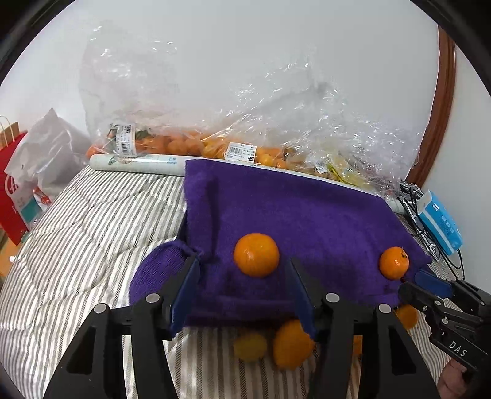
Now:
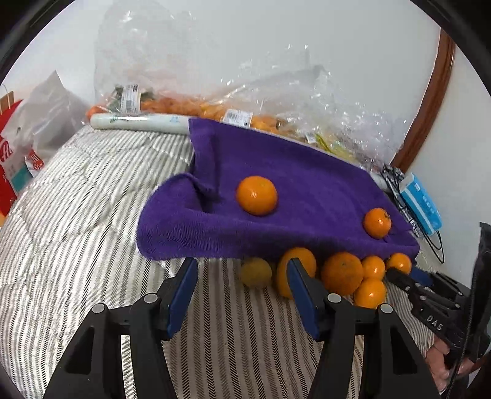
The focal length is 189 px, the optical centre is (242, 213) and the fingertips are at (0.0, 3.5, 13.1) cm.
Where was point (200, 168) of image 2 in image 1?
[194, 225]
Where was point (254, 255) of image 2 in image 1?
[251, 326]
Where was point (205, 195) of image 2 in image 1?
[199, 259]
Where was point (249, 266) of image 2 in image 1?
[244, 343]
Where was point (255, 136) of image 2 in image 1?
[258, 175]
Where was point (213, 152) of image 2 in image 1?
[209, 203]
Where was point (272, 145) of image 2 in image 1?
[278, 183]
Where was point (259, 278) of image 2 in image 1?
[254, 356]
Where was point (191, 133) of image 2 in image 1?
[186, 181]
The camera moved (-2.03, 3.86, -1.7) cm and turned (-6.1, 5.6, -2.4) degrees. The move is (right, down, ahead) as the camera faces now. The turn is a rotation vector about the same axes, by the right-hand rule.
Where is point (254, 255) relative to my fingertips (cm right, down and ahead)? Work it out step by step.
In image 1: (251, 326)
Lens distortion: too large to triangulate
Estimated depth: about 15.5 cm
Right of the camera = (x - centre x) * depth / focal length = (254 - 242) * 15.5 / 189 = 1.0 cm
Down from the camera = (y - centre y) * depth / focal length = (255 - 213) * 15.5 / 189 = 3.4 cm
Offset = (right, down, depth) - fingertips = (1.0, 3.4, 15.5) - (0.0, 3.5, 13.1) = (1.0, -0.1, 2.4) cm
Between the fingers? no
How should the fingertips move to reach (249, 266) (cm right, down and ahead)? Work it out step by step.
In image 1: (244, 343)
Lens distortion: too large to triangulate
Estimated depth: about 13.6 cm
Right of the camera = (x - centre x) * depth / focal length = (249 - 242) * 13.6 / 189 = 0.5 cm
Down from the camera = (y - centre y) * depth / focal length = (266 - 213) * 13.6 / 189 = 3.8 cm
Offset = (right, down, depth) - fingertips = (0.5, 3.8, 13.6) - (0.0, 3.5, 13.1) = (0.5, 0.3, 0.5) cm
Between the fingers? yes
